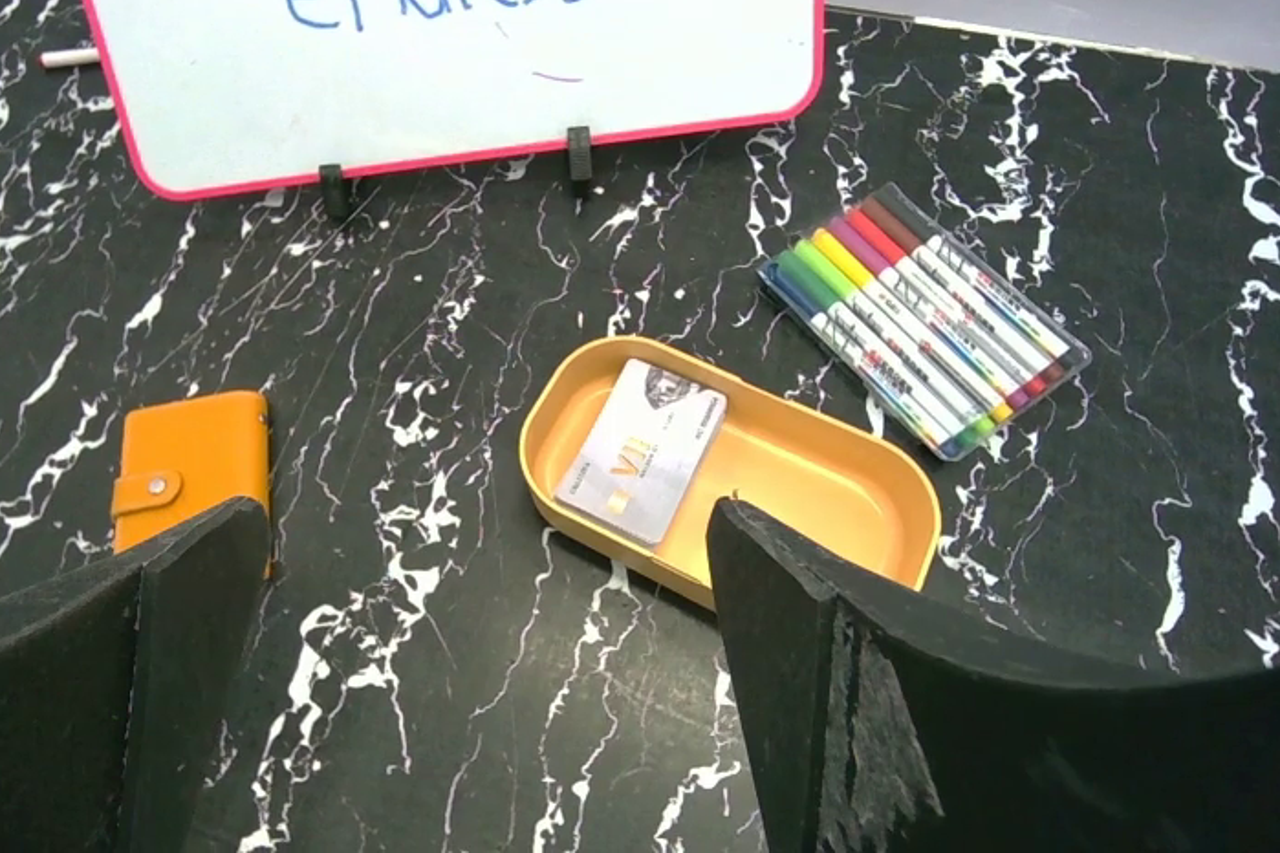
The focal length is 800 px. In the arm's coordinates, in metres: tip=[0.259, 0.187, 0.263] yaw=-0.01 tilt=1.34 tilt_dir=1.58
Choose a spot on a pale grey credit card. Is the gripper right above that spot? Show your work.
Pale grey credit card: pixel (643, 451)
Spot straight below the gripper: (564, 699)
Gap right in the image ≈ 0.045 m
Gap up in the image ≈ 0.111 m
Image right, in the arm's axes = (cos(yaw), sin(yaw)) = (cos(-0.01), sin(-0.01)) = (1.000, -0.010)
Image up, in the arm's axes = (-sin(yaw), cos(yaw)) = (0.010, 1.000)
Move = gap right × image right + gap up × image up = 0.045 × (1.000, -0.010) + 0.111 × (0.010, 1.000) = (0.046, 0.111) m
Target = tip + move = (0.259, 0.187) + (0.046, 0.111) = (0.305, 0.298) m
Length of the move = √(0.046² + 0.111²) = 0.120 m
Lined up (within 0.02 m)? 0.120 ≥ 0.02, so no
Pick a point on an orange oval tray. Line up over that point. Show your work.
Orange oval tray: pixel (815, 482)
Spot straight below the gripper: (564, 699)
Gap right in the image ≈ 0.130 m
Gap up in the image ≈ 0.098 m
Image right, in the arm's axes = (cos(yaw), sin(yaw)) = (cos(-0.01), sin(-0.01)) = (1.000, -0.010)
Image up, in the arm's axes = (-sin(yaw), cos(yaw)) = (0.010, 1.000)
Move = gap right × image right + gap up × image up = 0.130 × (1.000, -0.010) + 0.098 × (0.010, 1.000) = (0.131, 0.097) m
Target = tip + move = (0.259, 0.187) + (0.131, 0.097) = (0.390, 0.284) m
Length of the move = √(0.131² + 0.097²) = 0.163 m
Lined up already (within 0.02 m)? 0.163 ≥ 0.02, so no
